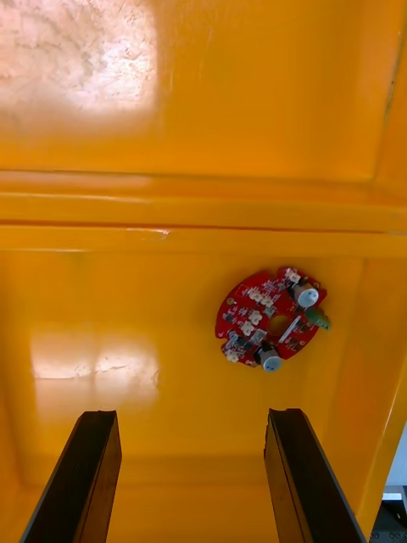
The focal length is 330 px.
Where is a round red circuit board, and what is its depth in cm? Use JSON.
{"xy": [248, 317], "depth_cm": 26.1}
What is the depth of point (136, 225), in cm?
18.1
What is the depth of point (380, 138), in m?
0.231
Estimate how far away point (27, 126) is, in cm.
21.9
